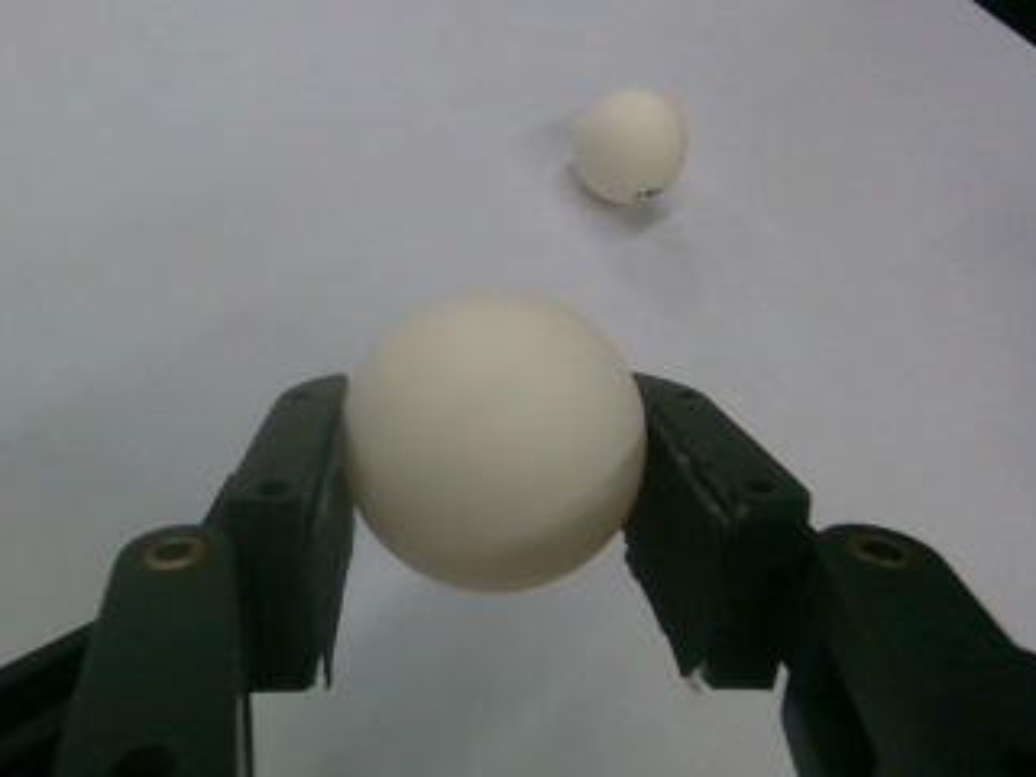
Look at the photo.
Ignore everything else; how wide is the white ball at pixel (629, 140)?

Looks like 36 mm.

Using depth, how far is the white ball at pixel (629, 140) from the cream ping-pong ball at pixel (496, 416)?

About 204 mm, straight-line.

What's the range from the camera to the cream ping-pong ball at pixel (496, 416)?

Approximately 66 mm.

